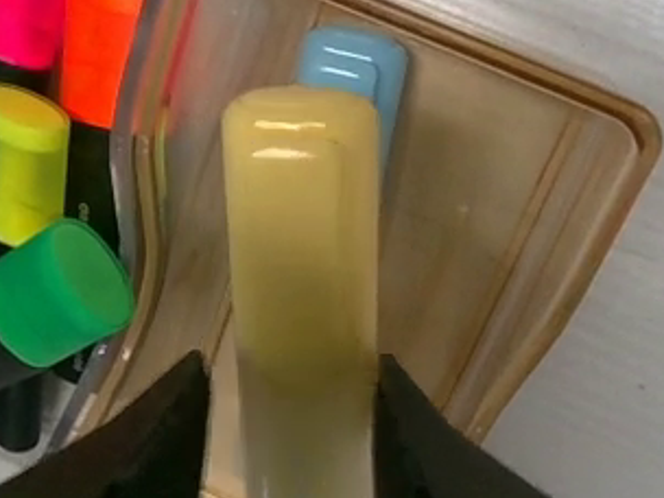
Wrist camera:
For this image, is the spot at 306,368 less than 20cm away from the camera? yes
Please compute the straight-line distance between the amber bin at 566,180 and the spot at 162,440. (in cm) about 12cm
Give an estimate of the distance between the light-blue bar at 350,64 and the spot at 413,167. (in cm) about 3cm
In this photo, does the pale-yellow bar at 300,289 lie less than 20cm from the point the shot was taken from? yes
